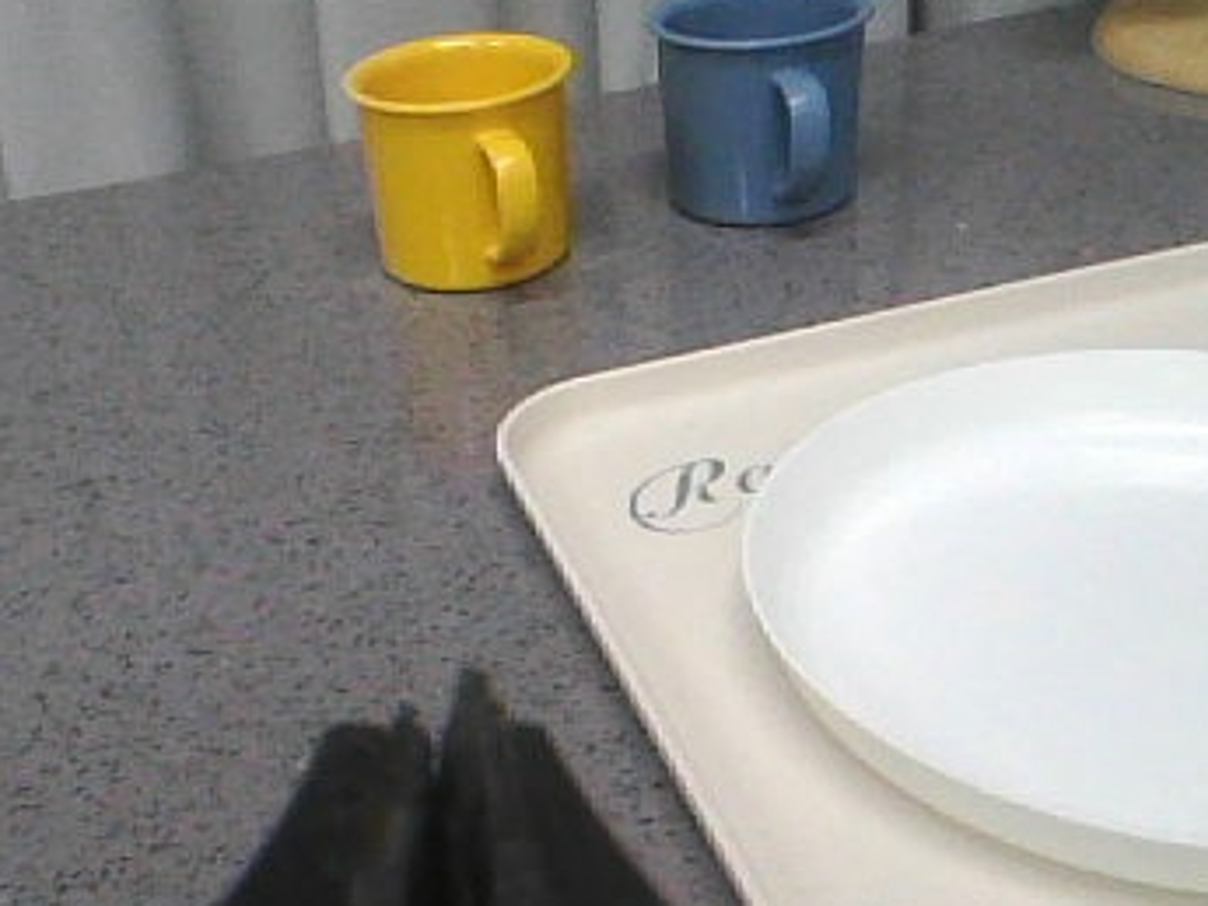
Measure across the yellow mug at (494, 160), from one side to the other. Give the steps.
Real span ≈ 6.9 cm
Edges: (365, 160), (565, 160)
Span in pixels = 565 − 365 = 200 px
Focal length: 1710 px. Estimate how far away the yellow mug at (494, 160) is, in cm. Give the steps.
Depth = focal length × real span ÷ span in pixels = 1710 × 6.9 ÷ 200 = 59.0 cm
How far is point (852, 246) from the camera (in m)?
0.593
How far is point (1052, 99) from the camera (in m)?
0.697
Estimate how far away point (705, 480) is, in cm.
46.1
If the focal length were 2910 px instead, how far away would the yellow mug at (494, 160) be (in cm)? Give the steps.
Depth = focal length × real span ÷ span in pixels = 2910 × 6.9 ÷ 200 = 100.4 cm
